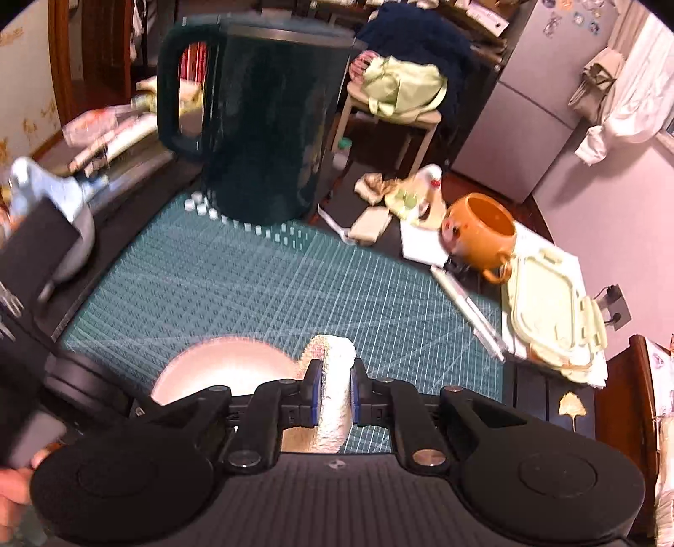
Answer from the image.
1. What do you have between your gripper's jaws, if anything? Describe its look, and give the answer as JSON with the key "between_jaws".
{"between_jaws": "a pale cream, rough-textured, elongated object"}
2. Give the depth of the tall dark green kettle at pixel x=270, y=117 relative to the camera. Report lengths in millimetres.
Roughly 263 millimetres.
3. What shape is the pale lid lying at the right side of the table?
Rectangular with rounded corners
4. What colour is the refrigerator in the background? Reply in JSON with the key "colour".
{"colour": "grey"}
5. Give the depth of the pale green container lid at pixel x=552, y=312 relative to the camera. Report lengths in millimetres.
Depth: 371 millimetres.
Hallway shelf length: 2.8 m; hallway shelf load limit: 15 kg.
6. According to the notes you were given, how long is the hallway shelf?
2.8 m
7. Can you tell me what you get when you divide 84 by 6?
Dividing 84 by 6 gives 14.
